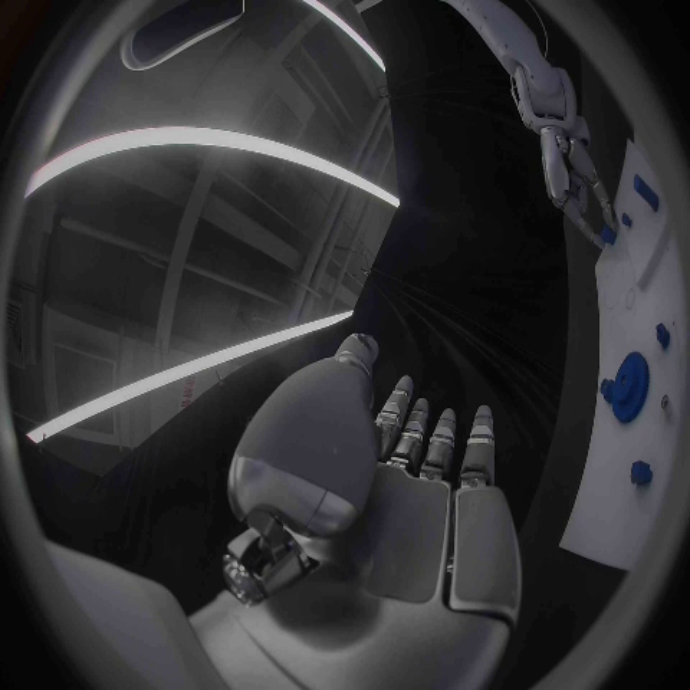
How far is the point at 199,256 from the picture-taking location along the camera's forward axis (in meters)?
1.48

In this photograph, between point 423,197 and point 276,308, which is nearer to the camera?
point 423,197

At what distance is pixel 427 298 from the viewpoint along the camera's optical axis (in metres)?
1.13

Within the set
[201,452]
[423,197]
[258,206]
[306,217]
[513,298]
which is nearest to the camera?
[201,452]

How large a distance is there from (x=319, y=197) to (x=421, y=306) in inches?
79.83

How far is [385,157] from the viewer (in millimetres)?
2453

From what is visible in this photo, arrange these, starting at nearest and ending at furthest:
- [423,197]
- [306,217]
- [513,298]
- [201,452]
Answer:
1. [201,452]
2. [513,298]
3. [423,197]
4. [306,217]

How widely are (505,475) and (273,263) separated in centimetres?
252.6

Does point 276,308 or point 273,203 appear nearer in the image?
point 273,203

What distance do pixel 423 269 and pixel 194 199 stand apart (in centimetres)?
182.5

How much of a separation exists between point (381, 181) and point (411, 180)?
1850 millimetres

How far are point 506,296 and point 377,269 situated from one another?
909mm

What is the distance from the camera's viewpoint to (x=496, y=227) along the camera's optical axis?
30.04 inches

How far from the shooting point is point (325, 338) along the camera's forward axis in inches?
50.83

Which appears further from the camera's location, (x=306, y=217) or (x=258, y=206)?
(x=306, y=217)

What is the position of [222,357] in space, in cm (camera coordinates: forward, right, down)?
(120.0, -89.4, 6.4)

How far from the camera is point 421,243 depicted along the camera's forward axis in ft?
3.91

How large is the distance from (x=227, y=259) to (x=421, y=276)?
1.87 meters

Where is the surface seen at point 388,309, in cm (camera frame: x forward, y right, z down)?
(118.6, 25.9, -18.2)

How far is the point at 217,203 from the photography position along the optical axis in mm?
1313

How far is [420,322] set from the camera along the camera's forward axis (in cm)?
105.7

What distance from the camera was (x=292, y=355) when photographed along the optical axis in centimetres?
108.0

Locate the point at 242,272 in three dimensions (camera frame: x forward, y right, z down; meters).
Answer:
(1.895, -1.172, -0.655)
